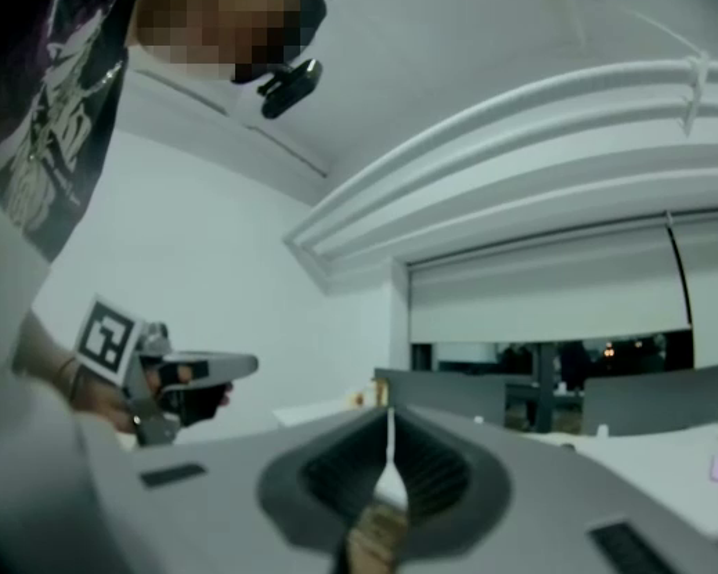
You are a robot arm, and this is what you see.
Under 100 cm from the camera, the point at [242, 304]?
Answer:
no
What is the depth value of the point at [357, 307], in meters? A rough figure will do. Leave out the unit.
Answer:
1.67
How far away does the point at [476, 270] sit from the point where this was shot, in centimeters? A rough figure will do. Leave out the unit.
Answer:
121
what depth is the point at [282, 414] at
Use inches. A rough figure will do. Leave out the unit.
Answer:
38
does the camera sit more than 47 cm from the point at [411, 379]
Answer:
yes
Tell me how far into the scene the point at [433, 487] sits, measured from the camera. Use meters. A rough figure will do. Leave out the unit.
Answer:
0.06
